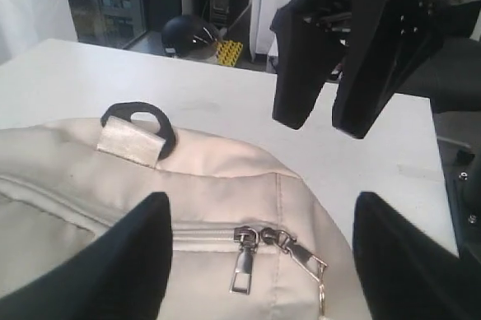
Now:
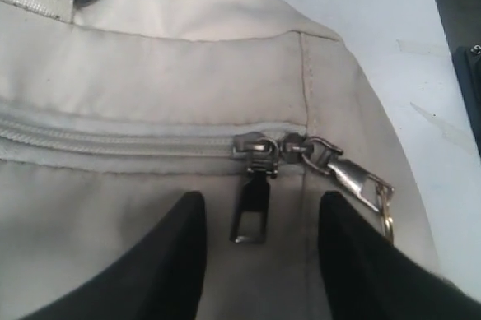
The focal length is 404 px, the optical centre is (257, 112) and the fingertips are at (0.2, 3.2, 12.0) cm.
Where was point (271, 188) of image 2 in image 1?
[253, 259]
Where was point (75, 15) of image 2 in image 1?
[157, 164]
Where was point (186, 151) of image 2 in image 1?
[209, 237]
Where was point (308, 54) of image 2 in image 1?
[280, 185]
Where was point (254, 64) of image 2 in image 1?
[247, 188]
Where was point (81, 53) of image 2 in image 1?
[158, 184]
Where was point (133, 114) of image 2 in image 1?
[182, 217]
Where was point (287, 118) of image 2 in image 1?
[266, 219]
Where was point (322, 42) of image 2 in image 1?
[289, 179]
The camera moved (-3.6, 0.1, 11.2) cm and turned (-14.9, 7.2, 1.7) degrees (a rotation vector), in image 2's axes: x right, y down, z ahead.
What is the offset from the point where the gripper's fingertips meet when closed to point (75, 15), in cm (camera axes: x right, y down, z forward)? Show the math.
In image 1: (157, 164)
Lens distortion: small
Without the rotation = (157, 164) rotated by (14.9, -7.2, -1.7) degrees = (101, 62)
Disparity in y = 62 - 15 = 47 px
Pixels from centre = 62 - 112 = -50 px
Depth = (focal length * move down - pixels from centre * move ahead) / disparity = (404 * 0.1 - (-50) * 11.2) / 47 = (40.4 - (-560)) / 47 = 600.4 / 47 = 12.8 cm
Right of the camera = (x - centre x) * depth / focal length = (75 - 257) * 12.8 / 404 = -5.8 cm
Down from the camera = (y - centre y) * depth / focal length = (15 - 112) * 12.8 / 404 = -3.1 cm
Offset = (right, down, depth) - fingertips = (-5.8, -3.1, 12.8) - (0.2, 3.2, 12.0) = (-6.0, -6.3, 0.8) cm
Between the fingers? no
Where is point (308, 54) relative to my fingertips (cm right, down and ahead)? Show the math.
In image 1: (280, 185)
Lens distortion: small
Without the rotation = (280, 185) rotated by (14.9, -7.2, -1.7) degrees = (229, 79)
Disparity in x = 229 - 308 = -79 px
Pixels from centre = 229 - 257 = -28 px
Depth = (focal length * move right - pixels from centre * move ahead) / disparity = (404 * (-3.6) - (-28) * 11.2) / (-79) = (-1454.4 - (-313.6)) / (-79) = -1140.8 / (-79) = 14.4 cm
Right of the camera = (x - centre x) * depth / focal length = (308 - 257) * 14.4 / 404 = 1.8 cm
Down from the camera = (y - centre y) * depth / focal length = (54 - 112) * 14.4 / 404 = -2.1 cm
Offset = (right, down, depth) - fingertips = (1.8, -2.1, 14.4) - (0.2, 3.2, 12.0) = (1.6, -5.3, 2.4) cm
Between the fingers? no
